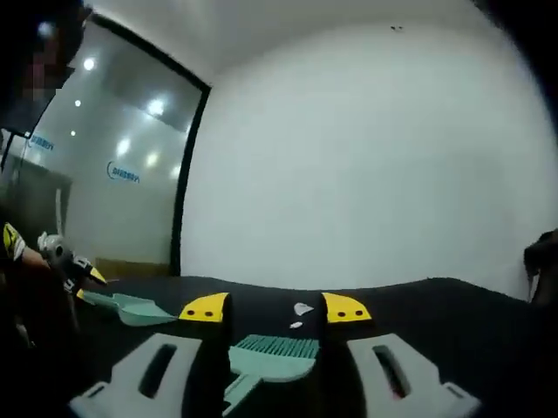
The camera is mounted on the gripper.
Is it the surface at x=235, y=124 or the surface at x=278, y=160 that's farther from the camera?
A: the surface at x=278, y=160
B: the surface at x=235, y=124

B: the surface at x=235, y=124

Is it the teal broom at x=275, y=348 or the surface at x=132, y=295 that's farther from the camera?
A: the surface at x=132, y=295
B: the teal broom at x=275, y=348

A: the surface at x=132, y=295

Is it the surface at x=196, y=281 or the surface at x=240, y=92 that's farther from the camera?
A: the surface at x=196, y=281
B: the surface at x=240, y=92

B: the surface at x=240, y=92

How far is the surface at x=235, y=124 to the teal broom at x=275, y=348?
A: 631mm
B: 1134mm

B: 1134mm

